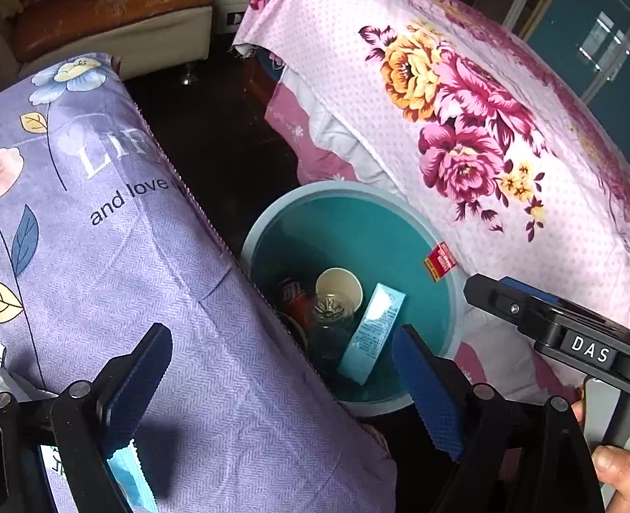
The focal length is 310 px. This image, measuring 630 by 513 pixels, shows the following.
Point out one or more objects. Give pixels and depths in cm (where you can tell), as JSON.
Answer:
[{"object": "light blue packet", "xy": [129, 471]}, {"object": "purple floral cover", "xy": [100, 242], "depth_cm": 16.8}]

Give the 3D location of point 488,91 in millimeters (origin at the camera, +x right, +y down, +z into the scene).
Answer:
(232, -208, 309)

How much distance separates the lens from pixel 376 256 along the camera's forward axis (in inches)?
15.86

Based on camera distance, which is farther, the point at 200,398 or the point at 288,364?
the point at 288,364

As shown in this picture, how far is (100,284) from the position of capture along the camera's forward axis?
0.519 feet

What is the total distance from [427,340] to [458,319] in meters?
0.05

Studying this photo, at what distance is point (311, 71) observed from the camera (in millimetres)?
465

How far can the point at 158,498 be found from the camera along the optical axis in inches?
4.54

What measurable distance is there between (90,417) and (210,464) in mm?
110

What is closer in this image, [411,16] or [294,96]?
[411,16]

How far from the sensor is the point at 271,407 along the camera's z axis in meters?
0.16

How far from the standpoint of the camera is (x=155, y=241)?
17.9 centimetres

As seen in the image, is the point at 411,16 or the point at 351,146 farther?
the point at 351,146

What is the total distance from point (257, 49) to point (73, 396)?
69.2cm

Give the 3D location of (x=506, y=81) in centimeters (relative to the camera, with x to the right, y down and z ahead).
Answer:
(33.9, -29.0, 38.4)

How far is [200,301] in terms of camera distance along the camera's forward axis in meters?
0.17

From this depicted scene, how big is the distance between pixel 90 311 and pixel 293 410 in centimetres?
13.8

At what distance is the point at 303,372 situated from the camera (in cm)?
20.2
